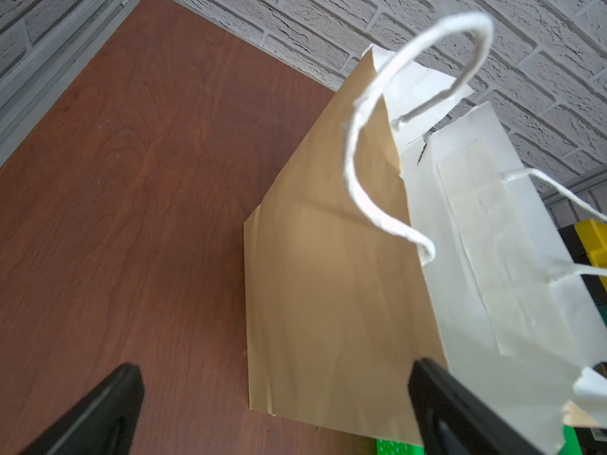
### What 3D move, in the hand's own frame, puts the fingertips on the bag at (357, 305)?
4.5cm to the right; 3.5cm down; 6.1cm forward

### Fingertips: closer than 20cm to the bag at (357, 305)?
yes

